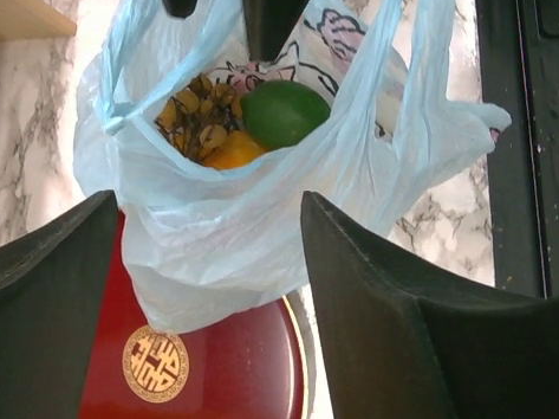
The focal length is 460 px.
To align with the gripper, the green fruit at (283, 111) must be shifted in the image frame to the left.
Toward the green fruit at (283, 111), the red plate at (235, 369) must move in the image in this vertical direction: up.
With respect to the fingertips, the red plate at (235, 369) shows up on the right side of the frame.
